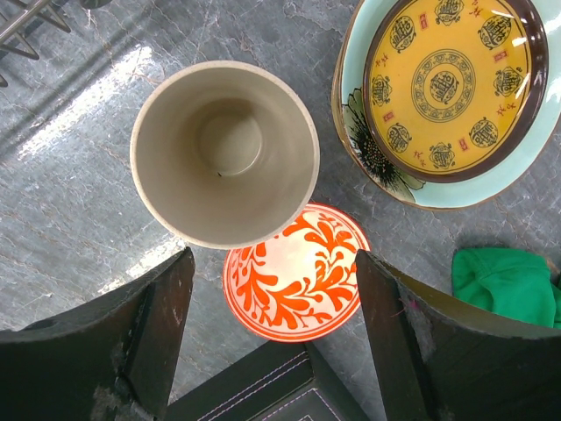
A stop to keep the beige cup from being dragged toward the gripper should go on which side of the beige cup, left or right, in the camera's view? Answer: Right
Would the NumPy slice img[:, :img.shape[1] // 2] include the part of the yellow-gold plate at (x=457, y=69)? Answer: No
